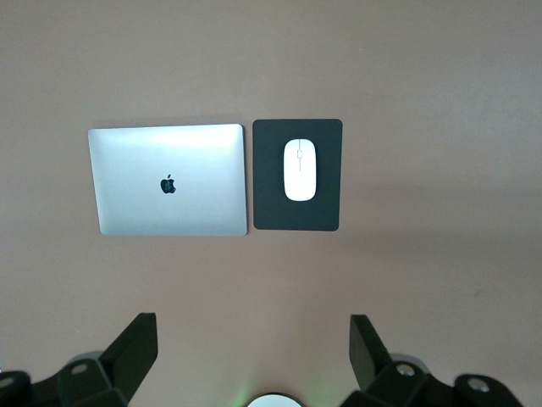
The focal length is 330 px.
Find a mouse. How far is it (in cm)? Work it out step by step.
Pixel: (300, 152)
Opposite edges: (300, 139), (300, 201)
Span in pixels = 201 - 139 = 62 px
True span ~ 11.2 cm
Depth = focal length * true span / span in pixels = 330 * 11.2 / 62 = 59.6 cm
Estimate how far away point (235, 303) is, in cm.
67.9
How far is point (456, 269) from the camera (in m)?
0.624
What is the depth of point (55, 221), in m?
0.678
